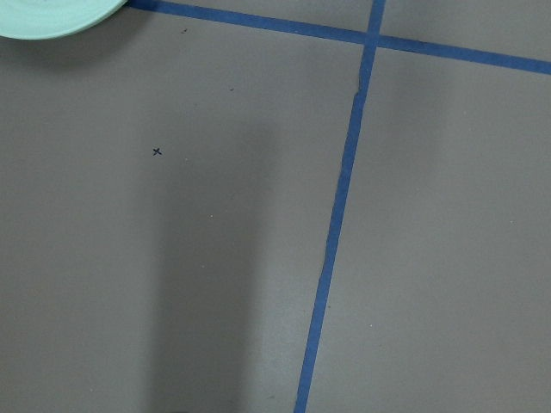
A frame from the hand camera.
Quick one: depth of the spot at column 521, row 304 (inches)?
13.3 inches.
The spot at column 523, row 45 and the spot at column 234, row 183: distance (inches)?
10.5 inches.
Where along the depth axis is the spot at column 234, row 183, counting from the camera (inches)?
13.7 inches.
distance from camera to the spot at column 452, row 290 (inches)?
13.4 inches.
